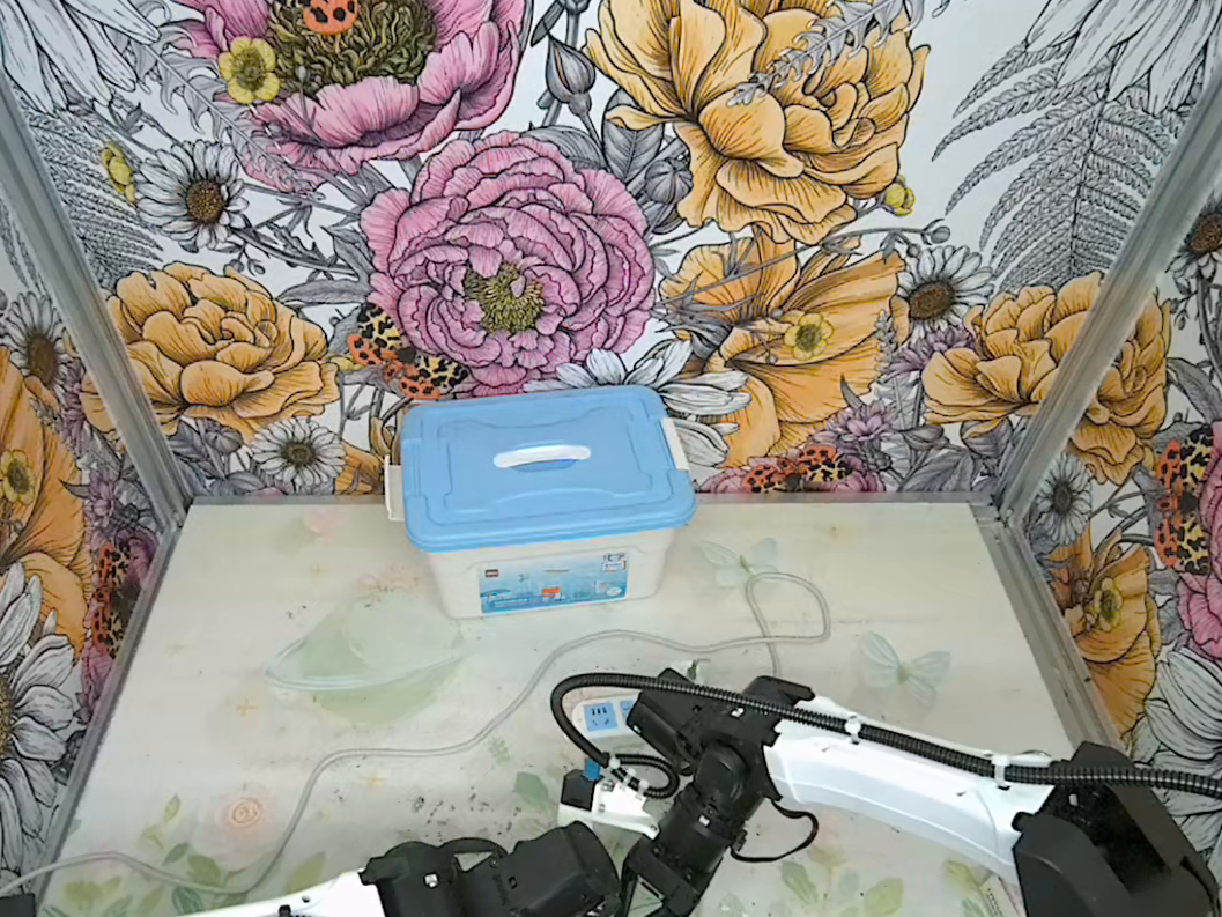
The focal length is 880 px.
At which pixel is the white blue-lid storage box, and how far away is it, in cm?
(518, 501), 99.9 cm
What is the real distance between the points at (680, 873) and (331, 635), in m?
0.581
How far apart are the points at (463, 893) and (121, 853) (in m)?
0.530
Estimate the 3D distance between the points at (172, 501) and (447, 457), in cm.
46.4
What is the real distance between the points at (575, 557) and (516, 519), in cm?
9.7
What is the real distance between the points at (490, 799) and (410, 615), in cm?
27.5
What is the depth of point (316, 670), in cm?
106.5
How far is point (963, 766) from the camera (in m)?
0.515
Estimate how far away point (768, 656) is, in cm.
107.4
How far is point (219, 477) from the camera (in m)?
1.255
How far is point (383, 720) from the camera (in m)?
1.014
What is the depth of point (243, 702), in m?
1.026
